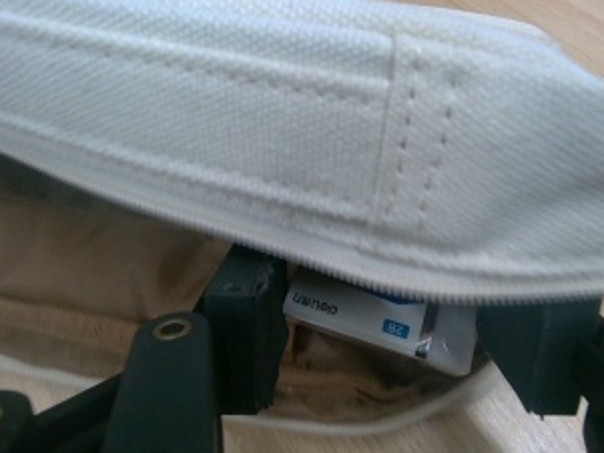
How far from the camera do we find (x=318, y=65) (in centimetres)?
5.9

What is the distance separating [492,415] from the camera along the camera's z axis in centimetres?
10.9

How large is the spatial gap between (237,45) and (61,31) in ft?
0.100

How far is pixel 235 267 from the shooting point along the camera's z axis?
79 mm

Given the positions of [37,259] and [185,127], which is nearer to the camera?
[185,127]

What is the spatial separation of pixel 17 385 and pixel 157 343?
0.096m

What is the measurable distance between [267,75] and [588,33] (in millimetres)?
170

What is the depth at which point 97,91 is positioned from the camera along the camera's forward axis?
0.072 meters

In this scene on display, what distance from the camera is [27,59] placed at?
0.075 meters

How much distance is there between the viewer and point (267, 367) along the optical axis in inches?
3.06

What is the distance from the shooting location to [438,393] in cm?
11.3

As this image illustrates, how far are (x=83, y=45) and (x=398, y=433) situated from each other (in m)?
0.109

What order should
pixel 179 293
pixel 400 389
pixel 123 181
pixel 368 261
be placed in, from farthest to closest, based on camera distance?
pixel 179 293
pixel 400 389
pixel 123 181
pixel 368 261

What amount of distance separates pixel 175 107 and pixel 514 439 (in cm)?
11.0

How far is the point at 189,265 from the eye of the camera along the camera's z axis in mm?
135

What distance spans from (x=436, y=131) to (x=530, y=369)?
0.045 metres

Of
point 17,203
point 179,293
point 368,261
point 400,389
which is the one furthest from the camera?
point 17,203

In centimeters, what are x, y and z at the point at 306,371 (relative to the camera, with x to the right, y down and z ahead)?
(0.1, 3.8, 11.5)

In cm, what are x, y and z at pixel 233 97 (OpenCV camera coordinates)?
(-1.0, -1.9, 6.4)

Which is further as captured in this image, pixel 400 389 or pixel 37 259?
pixel 37 259

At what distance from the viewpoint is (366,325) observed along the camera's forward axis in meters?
0.081

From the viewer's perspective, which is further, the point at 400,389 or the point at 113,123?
the point at 400,389

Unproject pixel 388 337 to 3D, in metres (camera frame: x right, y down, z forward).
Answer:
(0.016, 0.021, 0.080)
